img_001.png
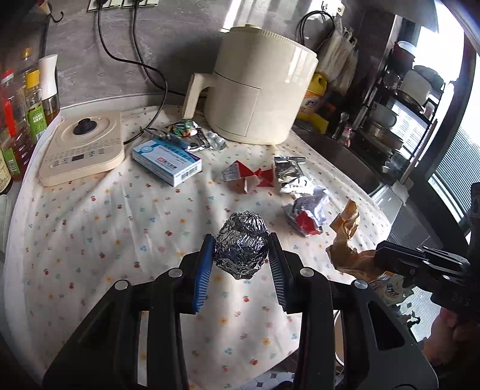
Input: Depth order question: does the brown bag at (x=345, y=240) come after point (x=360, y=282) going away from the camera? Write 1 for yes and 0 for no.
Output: 1
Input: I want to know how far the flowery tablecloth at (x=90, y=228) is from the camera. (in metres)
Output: 0.169 meters
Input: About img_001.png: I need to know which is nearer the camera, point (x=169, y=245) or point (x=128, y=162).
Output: point (x=169, y=245)
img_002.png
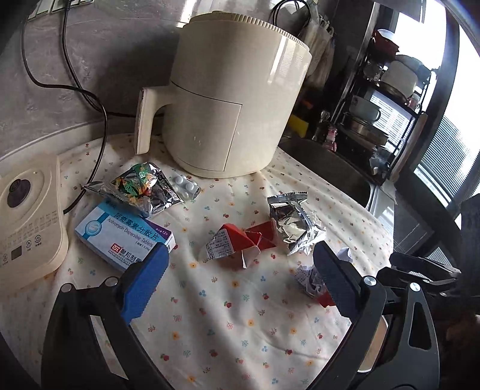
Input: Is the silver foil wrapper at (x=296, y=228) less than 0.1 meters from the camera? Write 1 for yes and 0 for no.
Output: 0
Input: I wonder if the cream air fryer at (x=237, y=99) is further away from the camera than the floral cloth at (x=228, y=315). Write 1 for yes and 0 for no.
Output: 1
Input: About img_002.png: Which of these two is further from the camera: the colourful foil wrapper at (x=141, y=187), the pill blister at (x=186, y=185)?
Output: the pill blister
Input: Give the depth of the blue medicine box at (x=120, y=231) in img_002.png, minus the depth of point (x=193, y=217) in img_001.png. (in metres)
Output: -0.071 meters
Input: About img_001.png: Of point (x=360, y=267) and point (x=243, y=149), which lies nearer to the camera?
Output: point (x=360, y=267)
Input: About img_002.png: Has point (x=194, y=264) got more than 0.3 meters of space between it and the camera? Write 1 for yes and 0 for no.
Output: 0
